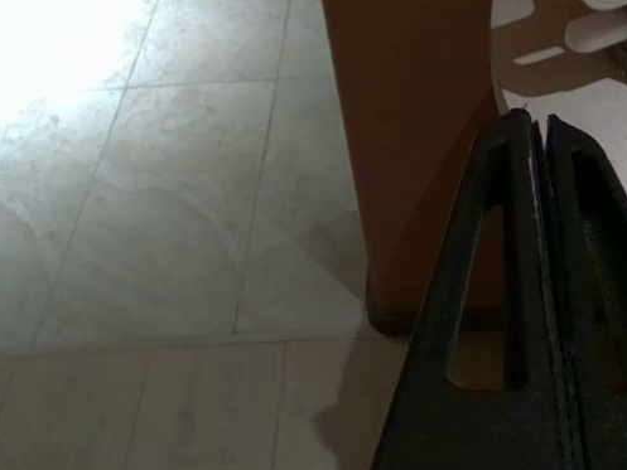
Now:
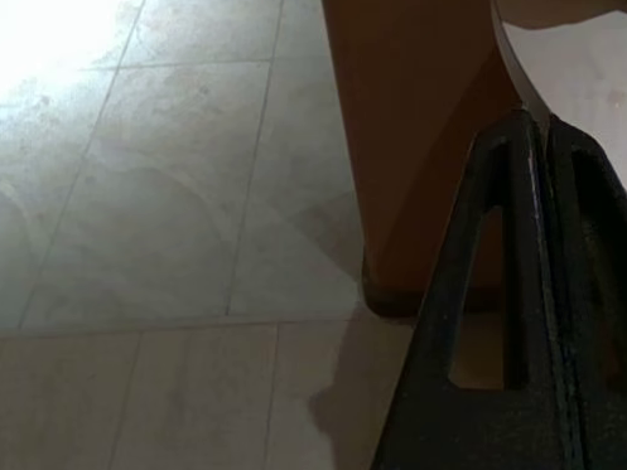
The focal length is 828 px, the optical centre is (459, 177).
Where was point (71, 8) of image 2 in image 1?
[79, 27]
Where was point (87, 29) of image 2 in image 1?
[95, 49]
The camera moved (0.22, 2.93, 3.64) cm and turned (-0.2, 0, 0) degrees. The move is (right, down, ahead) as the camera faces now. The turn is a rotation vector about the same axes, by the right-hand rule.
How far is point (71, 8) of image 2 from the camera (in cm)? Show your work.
Same point in image 1: (79, 27)
Lens distortion: small
With the camera's turn undone = (79, 27) rotated by (0.2, 0, 0) degrees = (79, 24)
Shift in y = 24 - 8 = 16 px
Pixels from centre = 24 - 177 = -153 px
Depth = (focal length * move down - pixels from centre * move ahead) / shift = (828 * 2.93 - (-153) * 3.64) / 16 = (2426.04 - (-556.92)) / 16 = 2982.96 / 16 = 186.4 cm
